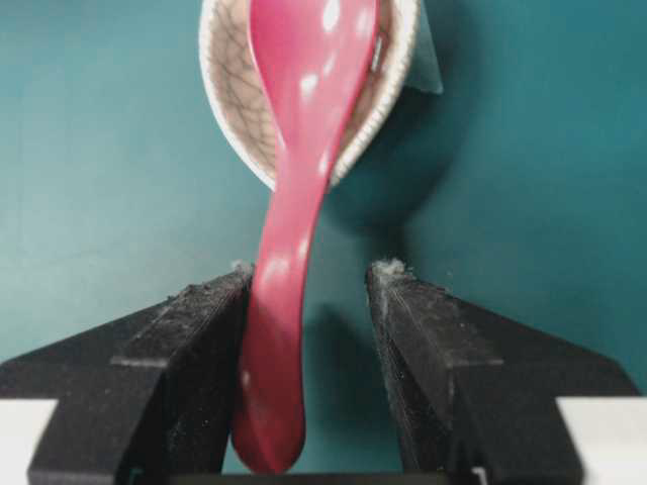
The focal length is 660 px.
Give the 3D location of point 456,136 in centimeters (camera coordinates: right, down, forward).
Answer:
(4.0, -3.3, 19.0)

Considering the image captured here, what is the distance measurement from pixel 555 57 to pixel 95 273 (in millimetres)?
152

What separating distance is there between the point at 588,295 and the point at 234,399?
93 millimetres

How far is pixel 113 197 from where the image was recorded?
0.211 metres

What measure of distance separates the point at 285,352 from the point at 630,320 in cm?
8.8

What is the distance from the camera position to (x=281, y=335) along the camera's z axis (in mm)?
148

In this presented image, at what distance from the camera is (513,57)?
0.194 meters

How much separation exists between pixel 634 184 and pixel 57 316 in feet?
0.559

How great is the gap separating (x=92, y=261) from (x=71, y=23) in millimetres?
95

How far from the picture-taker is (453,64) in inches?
7.79

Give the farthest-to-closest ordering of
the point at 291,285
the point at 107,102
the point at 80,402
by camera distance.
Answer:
the point at 107,102
the point at 291,285
the point at 80,402

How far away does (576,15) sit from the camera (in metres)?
0.194

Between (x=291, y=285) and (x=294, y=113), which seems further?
(x=294, y=113)

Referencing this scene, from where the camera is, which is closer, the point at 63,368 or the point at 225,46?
the point at 63,368

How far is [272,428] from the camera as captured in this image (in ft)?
0.482

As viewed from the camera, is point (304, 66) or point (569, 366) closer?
point (569, 366)

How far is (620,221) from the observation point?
0.172 meters

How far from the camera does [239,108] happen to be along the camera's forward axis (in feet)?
0.596

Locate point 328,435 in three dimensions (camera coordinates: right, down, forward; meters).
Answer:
(0.002, 0.048, 0.171)

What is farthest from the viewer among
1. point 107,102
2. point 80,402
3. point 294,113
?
point 107,102

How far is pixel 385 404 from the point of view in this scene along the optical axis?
0.559 ft

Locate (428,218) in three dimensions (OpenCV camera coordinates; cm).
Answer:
(3.0, -0.9, 18.4)

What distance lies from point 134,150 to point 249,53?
0.174 feet
